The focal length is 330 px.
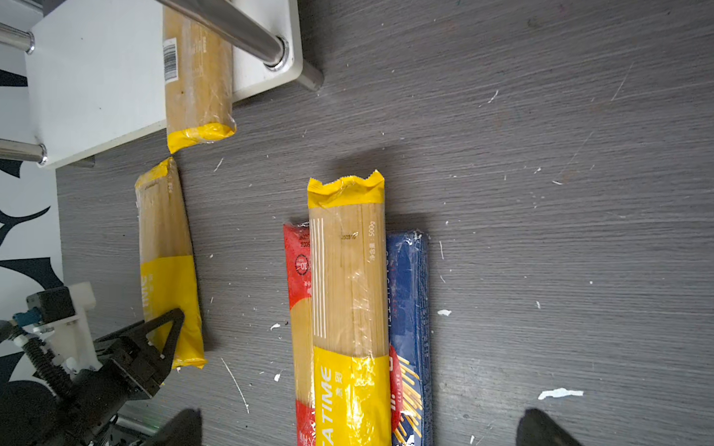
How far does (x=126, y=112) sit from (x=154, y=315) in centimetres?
25.4

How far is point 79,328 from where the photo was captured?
33.7 centimetres

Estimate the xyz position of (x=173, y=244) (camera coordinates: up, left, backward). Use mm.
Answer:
(-29, 260, -473)

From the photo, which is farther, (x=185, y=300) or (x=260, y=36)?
(x=185, y=300)

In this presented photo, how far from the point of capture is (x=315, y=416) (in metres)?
0.328

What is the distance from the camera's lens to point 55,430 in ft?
0.927

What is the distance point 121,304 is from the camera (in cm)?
58.0

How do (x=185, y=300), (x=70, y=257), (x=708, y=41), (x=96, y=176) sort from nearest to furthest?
(x=708, y=41) < (x=185, y=300) < (x=96, y=176) < (x=70, y=257)

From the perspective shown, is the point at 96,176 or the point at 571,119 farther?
the point at 96,176

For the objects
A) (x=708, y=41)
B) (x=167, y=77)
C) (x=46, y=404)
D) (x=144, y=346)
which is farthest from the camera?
(x=144, y=346)

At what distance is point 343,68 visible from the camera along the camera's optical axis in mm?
370

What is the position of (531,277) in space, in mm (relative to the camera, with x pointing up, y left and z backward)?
(-46, -155, -282)

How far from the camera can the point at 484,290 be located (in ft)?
0.985

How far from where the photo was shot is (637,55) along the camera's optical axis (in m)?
0.249

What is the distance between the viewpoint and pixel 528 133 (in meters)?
0.284

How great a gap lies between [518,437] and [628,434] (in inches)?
9.92

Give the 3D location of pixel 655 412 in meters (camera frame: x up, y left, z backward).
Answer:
(-0.139, -0.235, -0.241)

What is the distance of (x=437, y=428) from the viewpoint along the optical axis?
1.051 ft

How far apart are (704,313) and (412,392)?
234 millimetres

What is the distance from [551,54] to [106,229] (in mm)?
706

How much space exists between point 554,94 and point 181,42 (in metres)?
0.351

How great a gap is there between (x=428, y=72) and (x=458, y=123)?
0.058 metres

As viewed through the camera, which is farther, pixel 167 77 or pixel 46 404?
pixel 167 77
